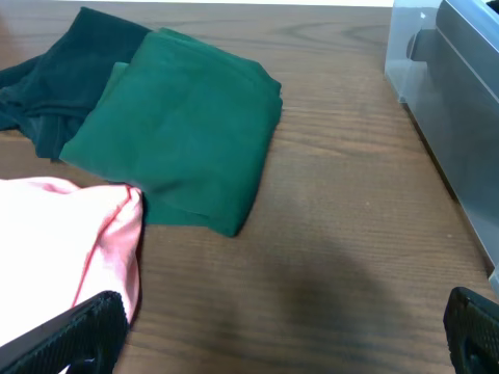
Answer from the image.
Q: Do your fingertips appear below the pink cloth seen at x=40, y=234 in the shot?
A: yes
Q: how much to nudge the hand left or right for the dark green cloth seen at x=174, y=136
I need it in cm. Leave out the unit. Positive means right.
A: -7.2
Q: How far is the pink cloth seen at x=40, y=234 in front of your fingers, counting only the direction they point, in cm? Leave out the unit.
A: 9.7
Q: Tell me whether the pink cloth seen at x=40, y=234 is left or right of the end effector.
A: left
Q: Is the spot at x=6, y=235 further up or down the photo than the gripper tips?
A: up
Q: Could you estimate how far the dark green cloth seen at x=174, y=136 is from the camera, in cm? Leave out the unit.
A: 23.8
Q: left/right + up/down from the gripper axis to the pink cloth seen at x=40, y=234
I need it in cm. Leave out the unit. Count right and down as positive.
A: (-14.2, 4.1)
